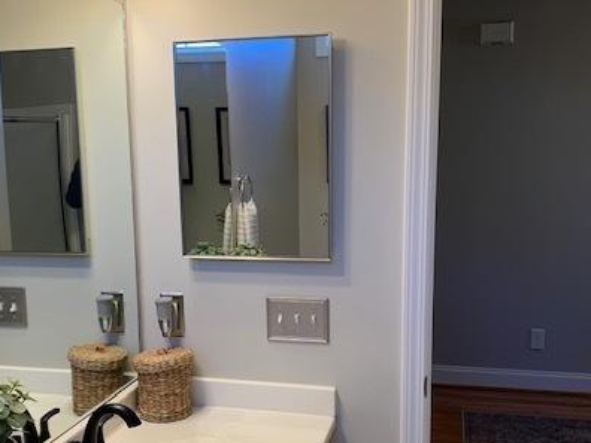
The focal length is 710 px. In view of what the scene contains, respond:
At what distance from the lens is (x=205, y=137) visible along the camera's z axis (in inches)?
69.8

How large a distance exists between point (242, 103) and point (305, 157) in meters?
0.21

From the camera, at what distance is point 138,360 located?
5.67 ft

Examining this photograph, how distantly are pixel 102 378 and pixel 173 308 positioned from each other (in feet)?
0.86

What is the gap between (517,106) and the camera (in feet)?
13.9

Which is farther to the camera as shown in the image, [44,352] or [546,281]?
[546,281]

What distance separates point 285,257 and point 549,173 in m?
2.91

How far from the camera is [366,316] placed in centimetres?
176

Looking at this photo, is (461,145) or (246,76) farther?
(461,145)

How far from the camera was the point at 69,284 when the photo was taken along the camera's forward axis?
163 centimetres

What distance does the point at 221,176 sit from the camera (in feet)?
5.84

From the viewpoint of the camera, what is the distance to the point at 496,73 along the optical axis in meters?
4.23

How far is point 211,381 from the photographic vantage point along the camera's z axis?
6.05 feet

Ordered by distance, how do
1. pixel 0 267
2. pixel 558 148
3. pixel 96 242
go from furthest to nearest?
1. pixel 558 148
2. pixel 96 242
3. pixel 0 267

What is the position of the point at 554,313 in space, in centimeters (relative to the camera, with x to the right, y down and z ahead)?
(156, 56, 431)

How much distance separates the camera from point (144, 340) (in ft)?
6.15

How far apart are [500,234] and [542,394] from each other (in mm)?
1013

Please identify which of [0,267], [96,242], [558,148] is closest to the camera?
[0,267]

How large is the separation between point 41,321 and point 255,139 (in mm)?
673

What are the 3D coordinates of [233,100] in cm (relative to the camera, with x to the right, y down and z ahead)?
(-15, -30, 176)

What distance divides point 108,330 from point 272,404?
1.53 feet

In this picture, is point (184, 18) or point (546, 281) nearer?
point (184, 18)

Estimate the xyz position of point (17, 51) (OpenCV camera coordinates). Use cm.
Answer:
(-58, -36, 148)
